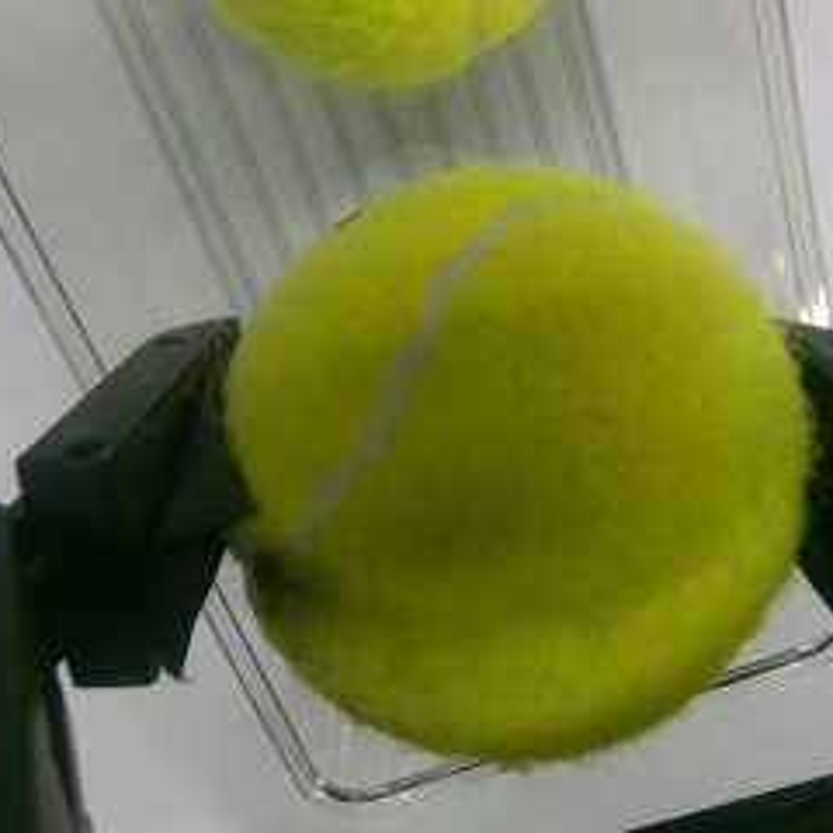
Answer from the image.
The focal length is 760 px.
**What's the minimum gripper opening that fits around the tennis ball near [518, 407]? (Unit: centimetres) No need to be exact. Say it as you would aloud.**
six centimetres

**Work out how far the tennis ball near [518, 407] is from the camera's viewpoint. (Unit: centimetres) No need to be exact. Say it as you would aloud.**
eight centimetres

